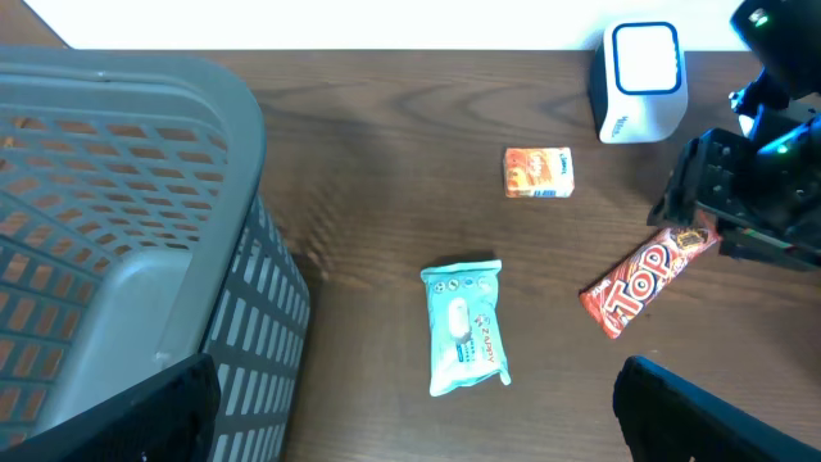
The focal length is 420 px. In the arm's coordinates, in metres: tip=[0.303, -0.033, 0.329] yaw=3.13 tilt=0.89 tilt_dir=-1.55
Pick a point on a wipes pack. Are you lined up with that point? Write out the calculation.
Wipes pack: pixel (468, 358)
Where the gripper would land if it went straight down: (423, 414)
Offset right in the image ≈ 0.043 m
Offset up in the image ≈ 0.049 m
Image right, in the arm's axes = (cos(yaw), sin(yaw)) = (cos(3.13), sin(3.13)) = (-1.000, 0.012)
Image up, in the arm's axes = (-sin(yaw), cos(yaw)) = (-0.012, -1.000)
Move = offset right × image right + offset up × image up = 0.043 × (-1.000, 0.012) + 0.049 × (-0.012, -1.000) = (-0.044, -0.048) m
New position = tip + move = (0.303, -0.033) + (-0.044, -0.048) = (0.259, -0.081) m
Distance to move = √((-0.044)² + (-0.048)²) = 0.065 m
Lined up (within 0.02 m)? 0.065 ≥ 0.02, so no
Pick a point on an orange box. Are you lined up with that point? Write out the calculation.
Orange box: pixel (536, 166)
Where the gripper would land if it went straight down: (423, 414)
Offset right in the image ≈ 0.131 m
Offset up in the image ≈ 0.262 m
Image right, in the arm's axes = (cos(yaw), sin(yaw)) = (cos(3.13), sin(3.13)) = (-1.000, 0.012)
Image up, in the arm's axes = (-sin(yaw), cos(yaw)) = (-0.012, -1.000)
Move = offset right × image right + offset up × image up = 0.131 × (-1.000, 0.012) + 0.262 × (-0.012, -1.000) = (-0.134, -0.260) m
New position = tip + move = (0.303, -0.033) + (-0.134, -0.260) = (0.169, -0.293) m
Distance to move = √((-0.134)² + (-0.260)²) = 0.292 m
Lined up (within 0.02 m)? 0.292 ≥ 0.02, so no
